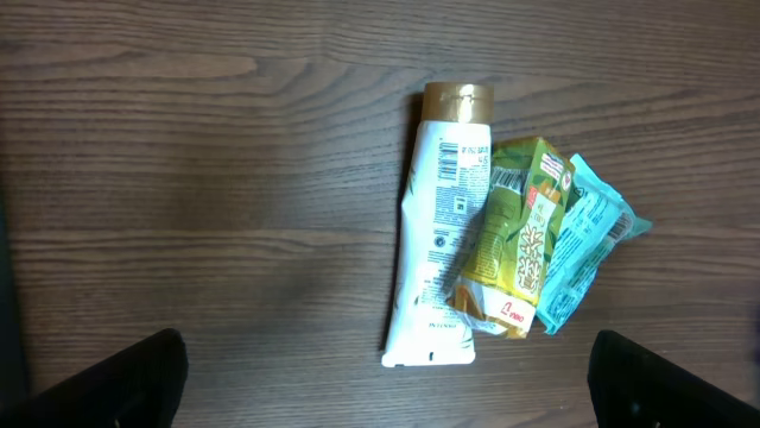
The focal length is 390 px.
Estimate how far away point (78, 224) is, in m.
0.263
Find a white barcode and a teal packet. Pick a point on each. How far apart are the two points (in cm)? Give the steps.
White barcode: at (449, 148), depth ≈ 25.7 cm
Teal packet: at (602, 224), depth ≈ 29.4 cm
Difference across the image ≈ 13.4 cm
Depth difference = 29.4 - 25.7 = 3.7 cm
Straight-line distance = √(difference across the image² + depth difference²) = √(13.4² + 3.7²) = 13.9 cm
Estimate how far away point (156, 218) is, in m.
0.271
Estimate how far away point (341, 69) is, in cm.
28.4
